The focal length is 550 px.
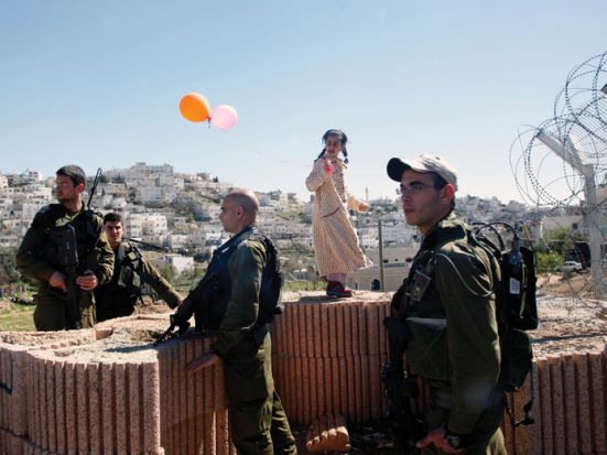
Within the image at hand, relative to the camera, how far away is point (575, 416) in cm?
440

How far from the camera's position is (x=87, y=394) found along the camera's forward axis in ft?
11.4

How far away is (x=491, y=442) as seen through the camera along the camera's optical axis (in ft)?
9.46

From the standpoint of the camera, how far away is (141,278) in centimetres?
685

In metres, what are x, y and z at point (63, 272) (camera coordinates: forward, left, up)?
(5.58, 2.45, -0.46)

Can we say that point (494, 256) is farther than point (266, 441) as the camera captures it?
No

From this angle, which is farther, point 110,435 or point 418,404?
point 418,404

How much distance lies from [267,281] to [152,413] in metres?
1.32

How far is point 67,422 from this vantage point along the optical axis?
3.49 meters

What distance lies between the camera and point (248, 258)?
3999 millimetres

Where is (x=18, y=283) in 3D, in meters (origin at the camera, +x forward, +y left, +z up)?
(44.48, 23.21, -4.57)

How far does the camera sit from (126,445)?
3469 mm

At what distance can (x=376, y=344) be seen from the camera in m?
5.80

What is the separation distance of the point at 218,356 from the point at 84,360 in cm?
96

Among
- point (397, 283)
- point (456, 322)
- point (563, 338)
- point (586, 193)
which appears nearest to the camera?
point (456, 322)

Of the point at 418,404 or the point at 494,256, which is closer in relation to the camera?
the point at 494,256

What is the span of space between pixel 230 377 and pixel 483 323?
2233 millimetres

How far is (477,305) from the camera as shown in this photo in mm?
2563

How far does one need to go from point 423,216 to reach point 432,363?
2.56 ft

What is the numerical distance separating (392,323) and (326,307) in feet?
8.86

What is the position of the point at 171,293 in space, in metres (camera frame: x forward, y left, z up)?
(6.84, 1.64, -0.82)

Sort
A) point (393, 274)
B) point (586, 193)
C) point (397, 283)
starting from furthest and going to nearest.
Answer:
point (397, 283) > point (393, 274) > point (586, 193)

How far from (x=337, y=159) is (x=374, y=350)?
2238mm
